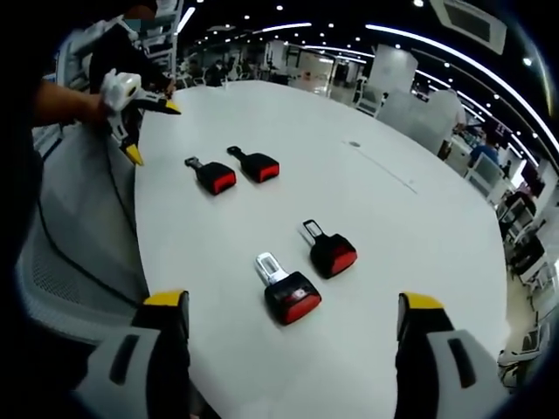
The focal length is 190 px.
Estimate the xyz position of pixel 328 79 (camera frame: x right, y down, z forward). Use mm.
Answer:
(1191, -3700, 4040)

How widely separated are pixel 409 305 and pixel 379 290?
0.155m

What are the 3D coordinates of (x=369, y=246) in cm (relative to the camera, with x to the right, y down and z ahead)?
(13.1, 5.2, 26.4)

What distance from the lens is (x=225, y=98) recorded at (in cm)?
83.0

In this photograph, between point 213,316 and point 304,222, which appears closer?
point 213,316

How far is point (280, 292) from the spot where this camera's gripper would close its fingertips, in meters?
0.053

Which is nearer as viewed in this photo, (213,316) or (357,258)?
(213,316)

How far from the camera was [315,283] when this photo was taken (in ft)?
0.705

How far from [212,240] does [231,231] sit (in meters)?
0.029

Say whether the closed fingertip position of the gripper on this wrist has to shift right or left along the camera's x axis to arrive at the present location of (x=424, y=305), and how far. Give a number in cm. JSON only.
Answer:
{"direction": "right", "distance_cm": 7.5}

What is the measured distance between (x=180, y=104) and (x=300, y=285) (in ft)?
3.407

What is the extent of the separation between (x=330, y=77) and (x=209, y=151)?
5269mm

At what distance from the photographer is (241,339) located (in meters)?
0.157

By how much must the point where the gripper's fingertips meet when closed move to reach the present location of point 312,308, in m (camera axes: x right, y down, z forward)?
(0.024, 0.040, 0.053)

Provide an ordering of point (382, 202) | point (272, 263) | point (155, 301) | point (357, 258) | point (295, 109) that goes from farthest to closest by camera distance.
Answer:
1. point (295, 109)
2. point (382, 202)
3. point (357, 258)
4. point (272, 263)
5. point (155, 301)

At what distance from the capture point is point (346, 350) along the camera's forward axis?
0.157 metres

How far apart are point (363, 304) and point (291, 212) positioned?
175mm

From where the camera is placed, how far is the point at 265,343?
158mm

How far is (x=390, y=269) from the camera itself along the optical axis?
238 millimetres

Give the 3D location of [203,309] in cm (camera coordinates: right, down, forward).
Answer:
(-9.2, 10.7, 17.2)

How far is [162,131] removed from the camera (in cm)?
47.9

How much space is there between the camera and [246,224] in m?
0.264

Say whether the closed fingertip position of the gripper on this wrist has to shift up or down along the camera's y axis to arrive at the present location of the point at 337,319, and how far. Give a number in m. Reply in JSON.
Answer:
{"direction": "down", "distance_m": 0.062}

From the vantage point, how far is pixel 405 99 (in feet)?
2.649

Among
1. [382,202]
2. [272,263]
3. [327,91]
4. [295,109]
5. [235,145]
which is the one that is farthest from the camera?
[327,91]

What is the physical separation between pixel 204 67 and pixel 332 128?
16.143 feet

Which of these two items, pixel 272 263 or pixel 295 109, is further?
pixel 295 109
